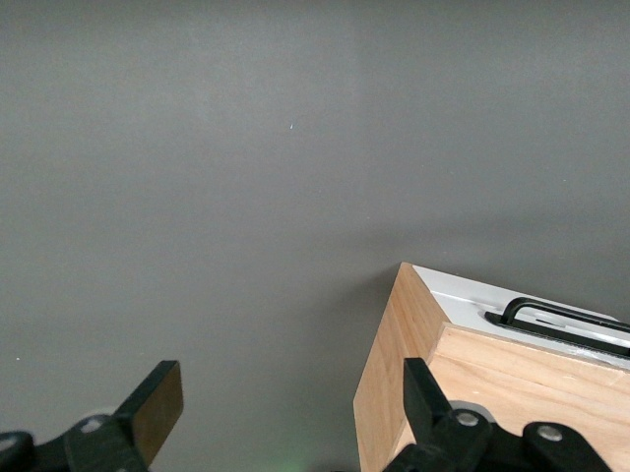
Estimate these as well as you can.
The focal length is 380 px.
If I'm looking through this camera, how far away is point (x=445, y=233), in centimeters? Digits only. 56.3
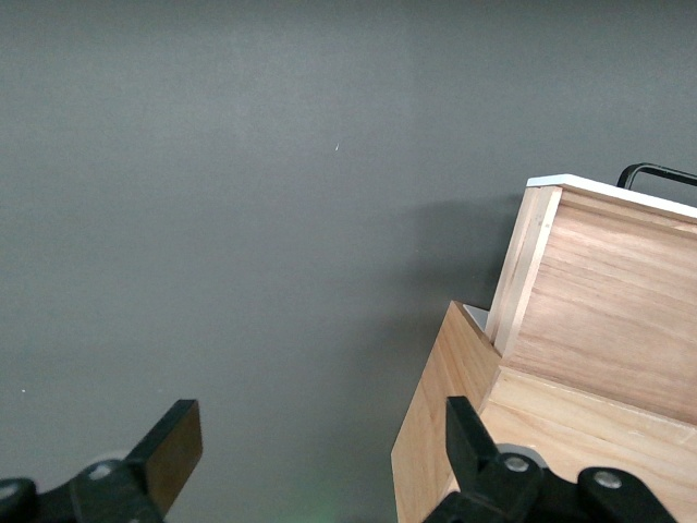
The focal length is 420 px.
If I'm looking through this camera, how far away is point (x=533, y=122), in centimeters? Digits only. 52.4
